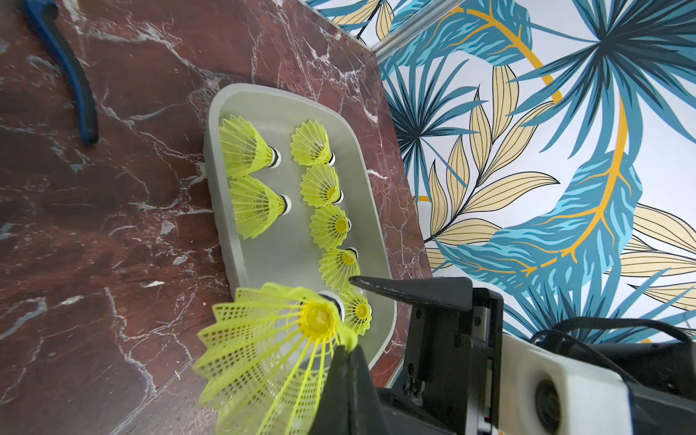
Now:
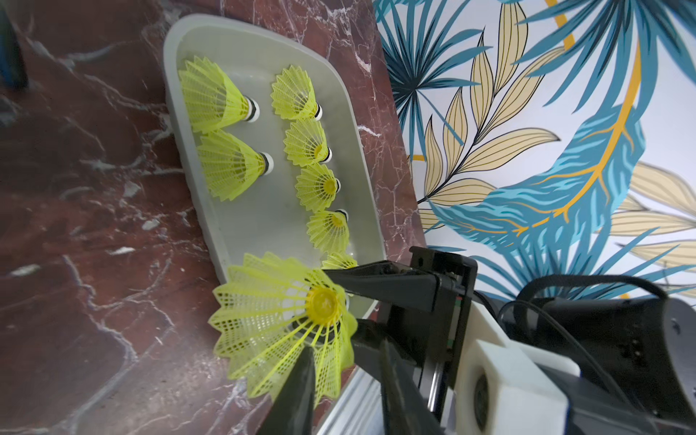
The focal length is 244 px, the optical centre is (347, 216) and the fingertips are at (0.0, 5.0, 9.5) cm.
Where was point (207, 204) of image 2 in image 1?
[235, 241]
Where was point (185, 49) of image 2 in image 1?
[224, 110]
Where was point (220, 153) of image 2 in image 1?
[245, 196]
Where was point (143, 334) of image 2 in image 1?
[164, 367]
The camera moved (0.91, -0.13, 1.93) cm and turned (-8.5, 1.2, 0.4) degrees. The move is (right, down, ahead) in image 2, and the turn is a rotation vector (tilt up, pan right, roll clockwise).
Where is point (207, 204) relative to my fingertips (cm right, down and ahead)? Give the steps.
In image 1: (235, 241)
Lens distortion: small
Without the rotation = (235, 241) rotated by (8.5, -1.2, -0.4) degrees = (229, 206)
Disparity in x = 229 - 207 = 22 px
Pixels from centre = 229 - 347 = -118 px
Depth = (focal length * move right - pixels from centre * move ahead) / disparity = (244 * 0.91 - (-118) * 1.93) / 22 = (222.04 - (-227.74)) / 22 = 449.78 / 22 = 20.4 cm
Right of the camera = (x - centre x) * depth / focal length = (207 - 347) * 20.4 / 244 = -11.7 cm
Down from the camera = (y - centre y) * depth / focal length = (204 - 216) * 20.4 / 244 = -1.0 cm
From the fingertips = (right, down, depth) - fingertips = (-11.7, -1.0, 20.4) - (0.0, 5.0, 9.5) = (-11.7, -6.0, 10.9) cm
Between the fingers? no
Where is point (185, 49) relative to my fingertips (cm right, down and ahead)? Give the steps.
In image 1: (224, 110)
Lens distortion: small, but non-square pixels can throw off triangulation
Estimated depth: about 21.6 cm
Right of the camera: about -14.3 cm
Down from the camera: about -13.9 cm
From the fingertips = (right, down, depth) - fingertips = (-14.3, -13.9, 21.6) - (0.0, 5.0, 9.5) = (-14.3, -18.9, 12.1) cm
Between the fingers? no
